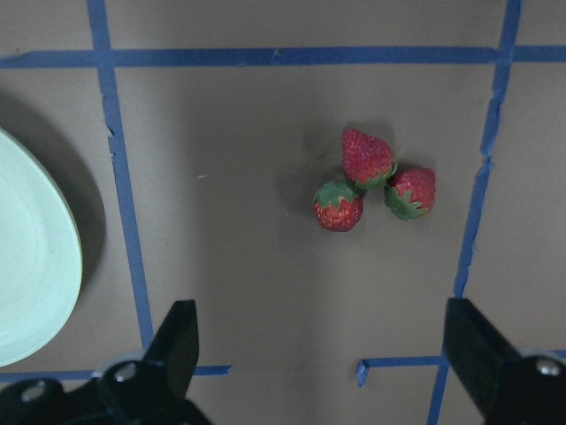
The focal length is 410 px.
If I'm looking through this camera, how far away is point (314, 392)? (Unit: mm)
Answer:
Around 349 millimetres.
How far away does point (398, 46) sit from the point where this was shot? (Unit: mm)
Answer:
Its depth is about 245 millimetres.
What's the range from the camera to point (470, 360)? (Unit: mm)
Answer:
Point (470, 360) sits about 124 millimetres away.
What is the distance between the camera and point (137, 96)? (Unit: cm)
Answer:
It's roughly 24.7 centimetres from the lens.
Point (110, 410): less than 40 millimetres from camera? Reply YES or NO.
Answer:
NO.
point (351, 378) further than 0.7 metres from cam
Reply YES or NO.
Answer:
NO.
